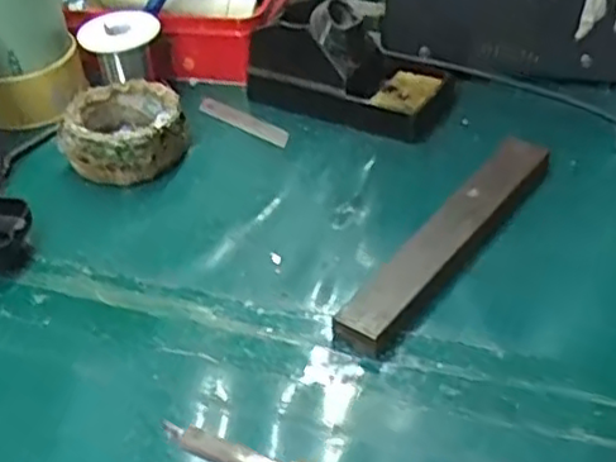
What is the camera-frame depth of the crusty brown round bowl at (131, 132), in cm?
58.1
